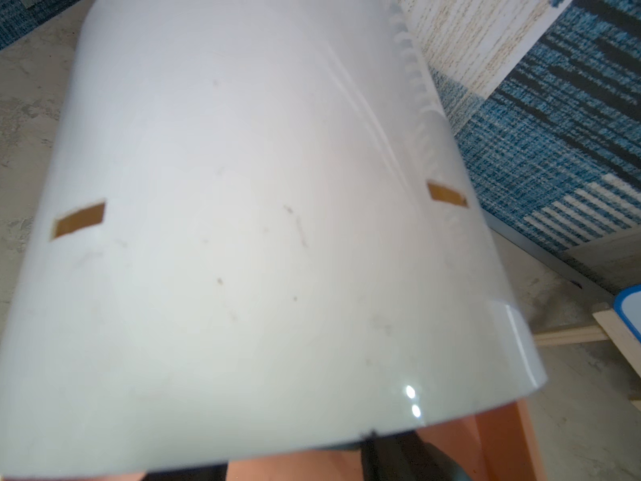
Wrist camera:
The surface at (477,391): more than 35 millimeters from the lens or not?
Yes.
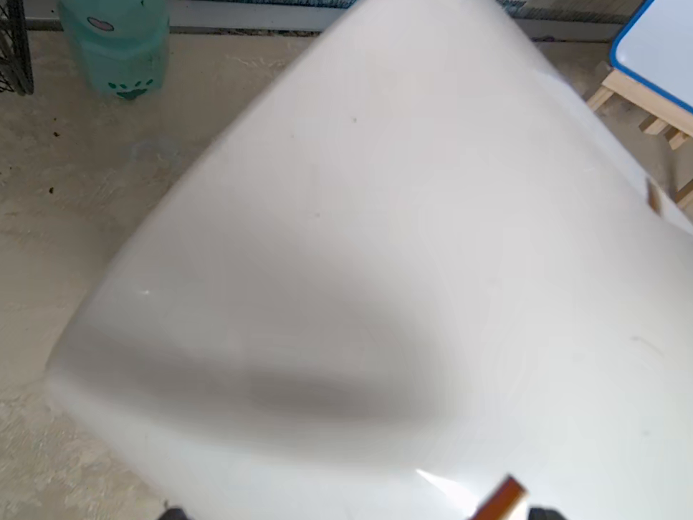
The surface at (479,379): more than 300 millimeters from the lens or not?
No.
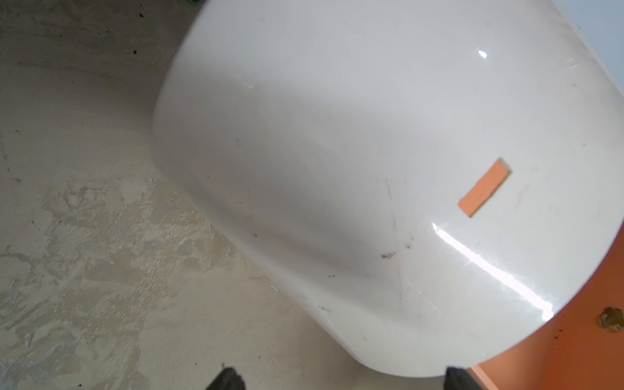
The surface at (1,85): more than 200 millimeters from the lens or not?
Yes.
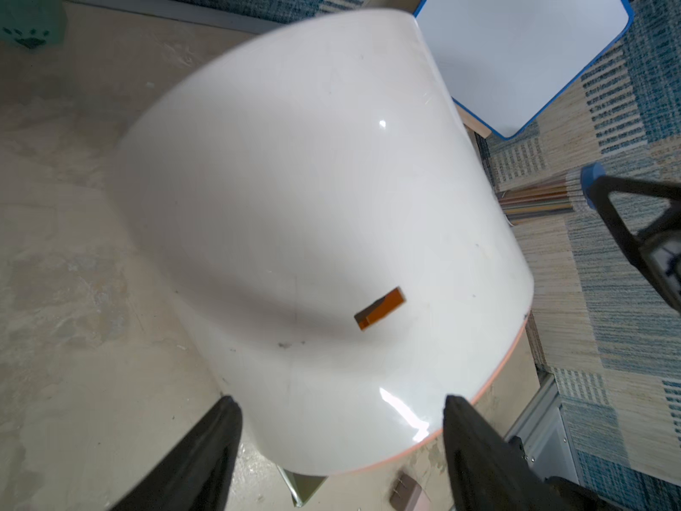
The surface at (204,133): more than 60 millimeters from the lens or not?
Yes.
